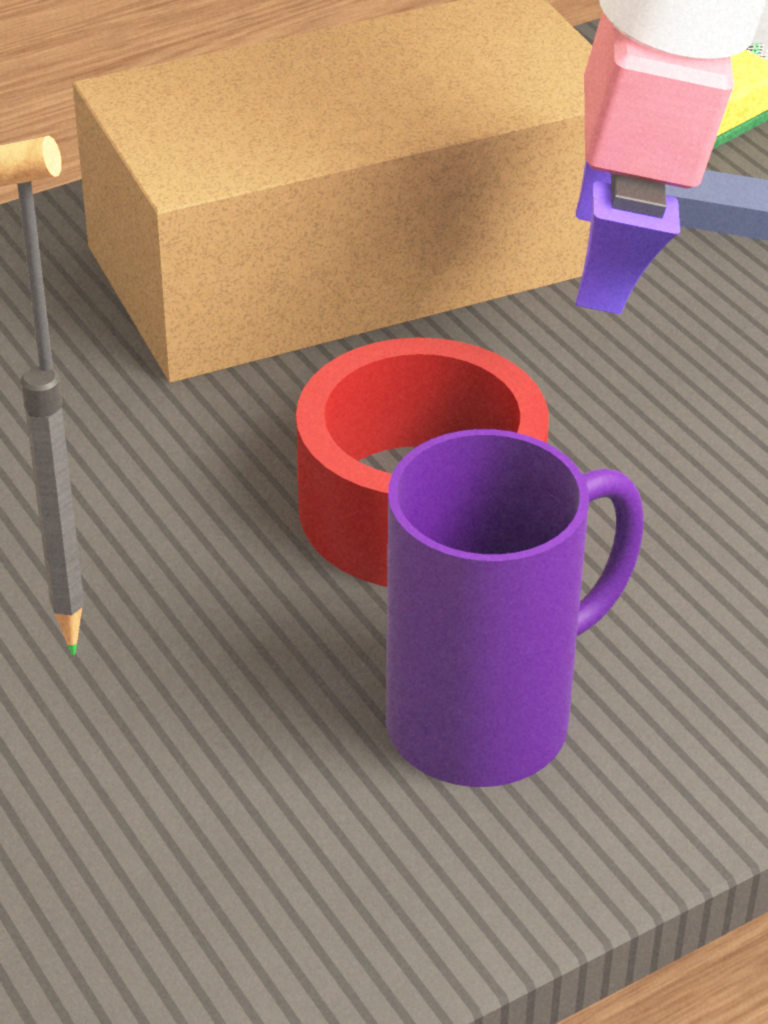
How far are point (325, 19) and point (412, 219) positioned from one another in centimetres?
182.7

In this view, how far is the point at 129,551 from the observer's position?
866 millimetres

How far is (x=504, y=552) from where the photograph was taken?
2.576 feet

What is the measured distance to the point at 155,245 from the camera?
904mm

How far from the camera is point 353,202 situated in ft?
3.04

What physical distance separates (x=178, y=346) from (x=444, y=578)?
0.858 ft

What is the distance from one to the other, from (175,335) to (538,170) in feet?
0.57

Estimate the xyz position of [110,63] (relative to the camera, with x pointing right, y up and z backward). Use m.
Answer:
(-0.325, 0.533, -2.623)

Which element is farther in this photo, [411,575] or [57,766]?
[57,766]

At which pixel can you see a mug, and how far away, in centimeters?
(492, 611), 71.9 centimeters

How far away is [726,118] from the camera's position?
108.1 centimetres

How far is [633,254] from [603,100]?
0.06m

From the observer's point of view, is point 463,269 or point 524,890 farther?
point 463,269

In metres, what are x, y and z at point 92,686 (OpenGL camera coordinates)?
(-0.107, -0.064, -0.811)

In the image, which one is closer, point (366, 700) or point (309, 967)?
point (309, 967)

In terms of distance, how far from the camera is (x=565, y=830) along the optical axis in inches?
29.95

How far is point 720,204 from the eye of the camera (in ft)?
3.36

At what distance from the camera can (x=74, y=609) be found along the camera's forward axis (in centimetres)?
64.5
